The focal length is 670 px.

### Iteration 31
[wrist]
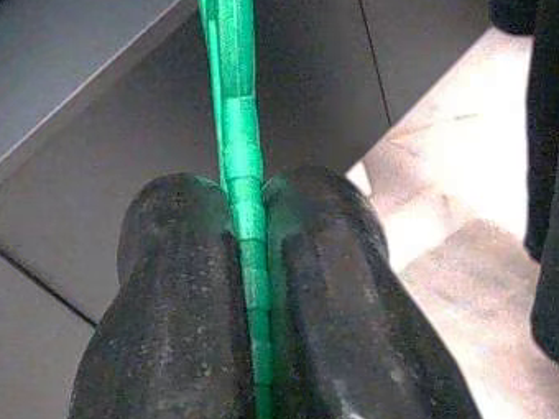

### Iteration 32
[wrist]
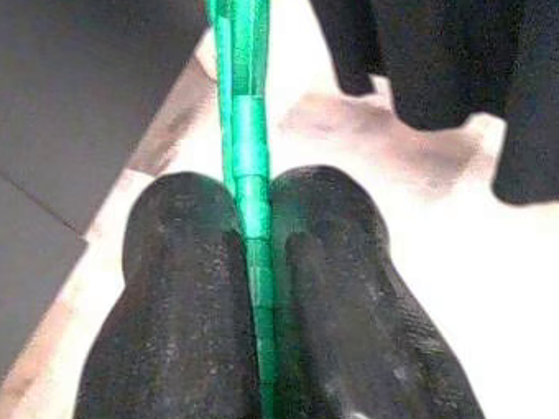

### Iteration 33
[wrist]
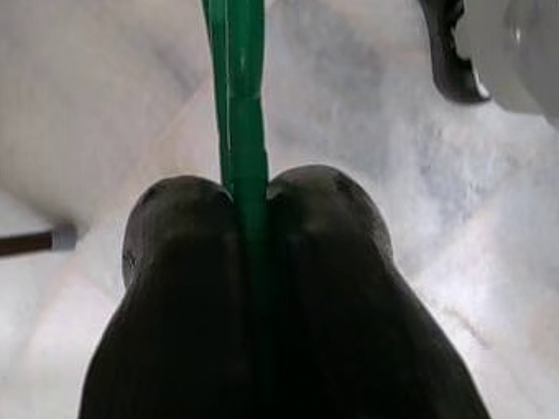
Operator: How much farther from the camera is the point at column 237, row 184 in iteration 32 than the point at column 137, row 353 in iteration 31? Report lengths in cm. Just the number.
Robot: 3.6
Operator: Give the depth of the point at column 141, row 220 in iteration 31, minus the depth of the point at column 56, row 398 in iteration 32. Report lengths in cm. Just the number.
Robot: -77.3
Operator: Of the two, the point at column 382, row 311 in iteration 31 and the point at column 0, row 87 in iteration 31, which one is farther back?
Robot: point at column 0, row 87 in iteration 31
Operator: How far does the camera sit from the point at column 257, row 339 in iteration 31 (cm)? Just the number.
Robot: 7.9
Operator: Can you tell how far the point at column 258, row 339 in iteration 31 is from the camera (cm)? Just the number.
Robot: 7.9
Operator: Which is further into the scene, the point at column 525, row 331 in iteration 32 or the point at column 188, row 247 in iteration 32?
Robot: point at column 525, row 331 in iteration 32
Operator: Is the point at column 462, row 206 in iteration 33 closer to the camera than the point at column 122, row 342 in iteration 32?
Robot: no
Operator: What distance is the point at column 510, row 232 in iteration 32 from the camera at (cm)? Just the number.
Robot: 80.8
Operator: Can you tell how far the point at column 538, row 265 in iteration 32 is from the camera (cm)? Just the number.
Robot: 78.5
